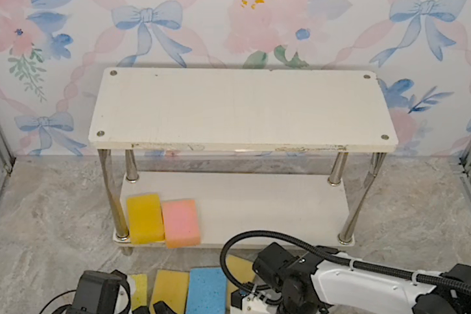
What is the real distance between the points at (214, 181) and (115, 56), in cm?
34.7
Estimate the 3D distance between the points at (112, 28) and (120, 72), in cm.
16.9
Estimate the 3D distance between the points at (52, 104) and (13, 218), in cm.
28.3
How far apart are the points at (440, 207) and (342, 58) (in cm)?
42.2
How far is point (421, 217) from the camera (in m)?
1.125
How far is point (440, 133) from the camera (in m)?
1.216
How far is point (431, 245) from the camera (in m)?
1.074
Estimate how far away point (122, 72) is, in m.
0.884
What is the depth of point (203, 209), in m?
1.053
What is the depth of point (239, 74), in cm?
88.7
